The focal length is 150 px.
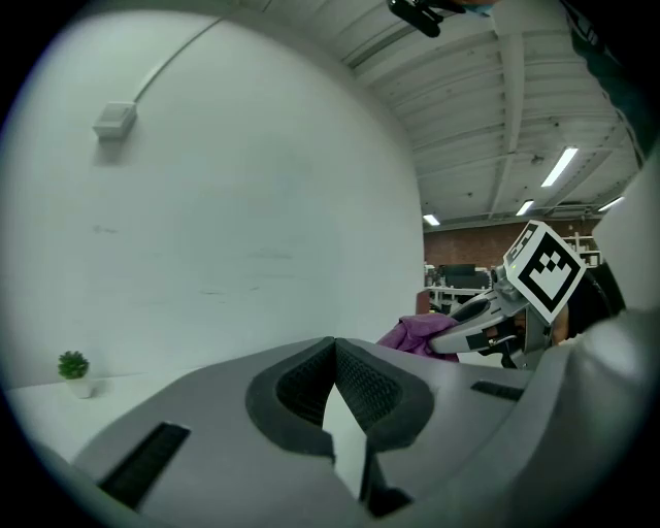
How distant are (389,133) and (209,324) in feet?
5.45

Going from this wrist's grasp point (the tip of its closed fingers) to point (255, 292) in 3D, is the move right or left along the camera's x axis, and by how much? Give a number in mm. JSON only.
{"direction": "left", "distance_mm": 205}

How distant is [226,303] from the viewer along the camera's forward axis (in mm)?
322

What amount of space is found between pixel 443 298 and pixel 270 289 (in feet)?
13.95

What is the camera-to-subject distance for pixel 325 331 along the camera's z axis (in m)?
0.53

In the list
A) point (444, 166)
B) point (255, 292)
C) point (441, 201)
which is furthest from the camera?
point (441, 201)

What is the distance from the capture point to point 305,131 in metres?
0.49

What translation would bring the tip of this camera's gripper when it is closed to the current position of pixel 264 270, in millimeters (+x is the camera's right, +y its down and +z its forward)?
(-186, -31, 283)

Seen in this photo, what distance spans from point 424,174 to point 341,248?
2.79 m

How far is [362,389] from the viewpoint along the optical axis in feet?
0.24

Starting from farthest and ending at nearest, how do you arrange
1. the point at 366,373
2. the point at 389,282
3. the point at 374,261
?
the point at 389,282
the point at 374,261
the point at 366,373

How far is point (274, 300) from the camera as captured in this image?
0.41 meters

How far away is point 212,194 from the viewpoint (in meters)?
0.30

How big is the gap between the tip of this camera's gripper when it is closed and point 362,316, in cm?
62.2

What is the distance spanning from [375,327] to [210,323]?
72.3 cm

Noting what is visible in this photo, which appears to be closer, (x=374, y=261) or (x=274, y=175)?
(x=274, y=175)

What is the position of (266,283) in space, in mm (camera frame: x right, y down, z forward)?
(-174, 56, 396)

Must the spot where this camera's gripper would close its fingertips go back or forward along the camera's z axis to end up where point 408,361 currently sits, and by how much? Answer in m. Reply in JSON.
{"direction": "back", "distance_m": 0.037}

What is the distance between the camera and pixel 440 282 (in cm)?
305.9

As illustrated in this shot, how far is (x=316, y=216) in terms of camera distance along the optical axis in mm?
518

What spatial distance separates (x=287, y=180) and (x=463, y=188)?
4.09 m

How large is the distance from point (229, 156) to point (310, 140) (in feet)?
1.06

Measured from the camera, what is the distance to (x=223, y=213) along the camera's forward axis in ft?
1.06

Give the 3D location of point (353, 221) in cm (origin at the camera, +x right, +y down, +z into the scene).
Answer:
(9.2, -17.7, 65.5)

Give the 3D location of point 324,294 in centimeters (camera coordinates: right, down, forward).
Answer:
(-2.6, 11.2, 53.2)

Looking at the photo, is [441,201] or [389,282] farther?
[441,201]

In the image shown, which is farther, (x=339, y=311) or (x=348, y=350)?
(x=339, y=311)
